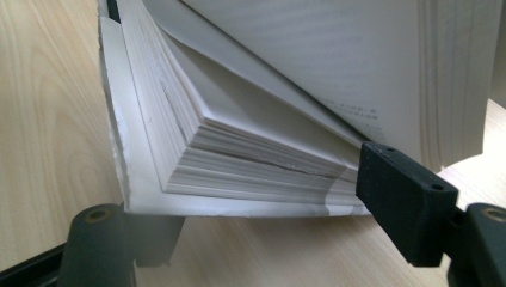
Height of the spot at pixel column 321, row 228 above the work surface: 0.0 cm.
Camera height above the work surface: 16.7 cm.
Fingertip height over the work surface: 8.0 cm.
